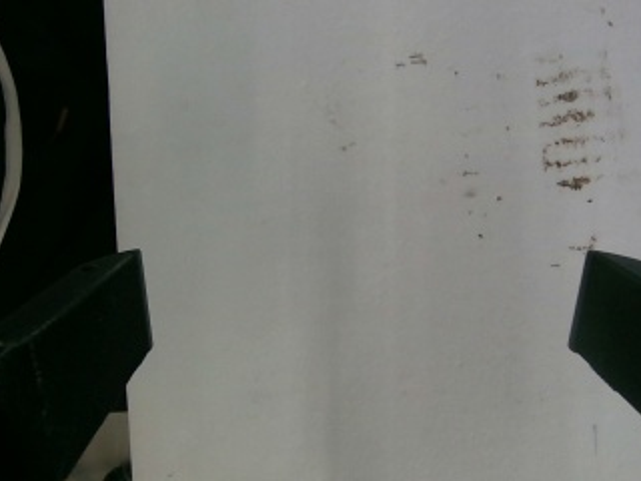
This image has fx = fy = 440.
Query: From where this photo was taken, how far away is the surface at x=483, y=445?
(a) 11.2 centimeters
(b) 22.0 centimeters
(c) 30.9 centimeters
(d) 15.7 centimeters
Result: b
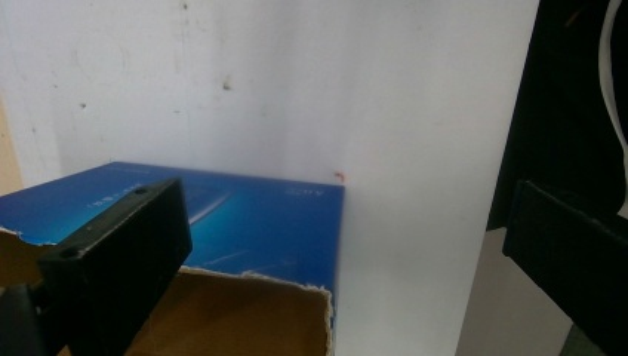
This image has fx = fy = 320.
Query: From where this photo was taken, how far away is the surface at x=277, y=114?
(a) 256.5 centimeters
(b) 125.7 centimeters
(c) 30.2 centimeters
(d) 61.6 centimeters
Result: c
